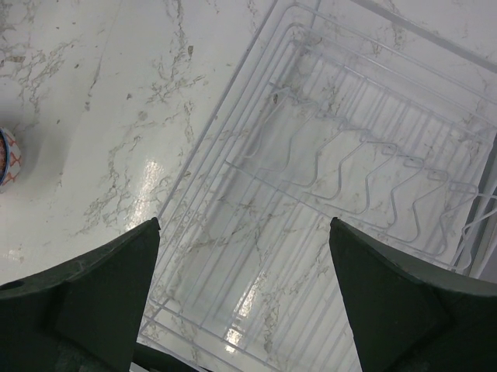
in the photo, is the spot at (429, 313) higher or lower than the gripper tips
The spot at (429, 313) is lower in the photo.
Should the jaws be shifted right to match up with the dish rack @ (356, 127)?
yes
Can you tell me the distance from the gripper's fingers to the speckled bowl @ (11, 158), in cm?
Approximately 34.4 cm.
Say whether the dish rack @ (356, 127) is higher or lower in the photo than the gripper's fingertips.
The dish rack @ (356, 127) is higher in the photo.
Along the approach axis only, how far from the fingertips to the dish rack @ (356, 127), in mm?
That'd be 225 mm.
